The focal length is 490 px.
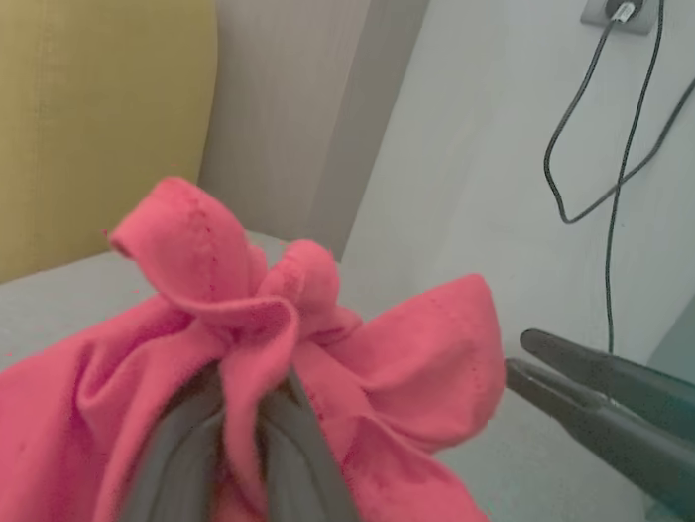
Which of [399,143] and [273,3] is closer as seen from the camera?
[273,3]

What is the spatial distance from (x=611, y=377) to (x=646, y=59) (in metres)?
0.622

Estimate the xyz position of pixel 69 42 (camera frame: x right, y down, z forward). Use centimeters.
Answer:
(-26.6, -21.6, 43.4)

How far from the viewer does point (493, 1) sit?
2.383ft

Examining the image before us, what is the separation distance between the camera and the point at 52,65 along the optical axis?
1.401 feet

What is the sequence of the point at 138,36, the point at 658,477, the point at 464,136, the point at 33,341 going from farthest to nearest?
the point at 464,136, the point at 138,36, the point at 33,341, the point at 658,477

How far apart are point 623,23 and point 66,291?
0.728 m

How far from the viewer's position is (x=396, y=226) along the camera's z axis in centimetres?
85.8

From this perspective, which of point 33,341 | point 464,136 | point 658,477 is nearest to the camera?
point 658,477

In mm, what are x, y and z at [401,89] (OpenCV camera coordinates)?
(77, -259, 785)

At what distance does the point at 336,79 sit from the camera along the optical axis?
0.628 metres

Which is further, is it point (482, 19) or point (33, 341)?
point (482, 19)

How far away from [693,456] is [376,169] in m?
0.707

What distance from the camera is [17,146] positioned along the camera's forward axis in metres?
0.438

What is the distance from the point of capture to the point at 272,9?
2.039 feet

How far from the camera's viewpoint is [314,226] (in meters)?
0.721

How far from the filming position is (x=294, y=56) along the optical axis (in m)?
0.631

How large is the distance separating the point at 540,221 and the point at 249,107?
454mm

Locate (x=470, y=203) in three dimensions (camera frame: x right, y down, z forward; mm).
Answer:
(182, -86, 807)

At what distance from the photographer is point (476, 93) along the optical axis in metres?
0.764

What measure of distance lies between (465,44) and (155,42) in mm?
442

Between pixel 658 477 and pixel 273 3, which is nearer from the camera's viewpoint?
pixel 658 477

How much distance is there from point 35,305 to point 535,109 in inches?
27.07
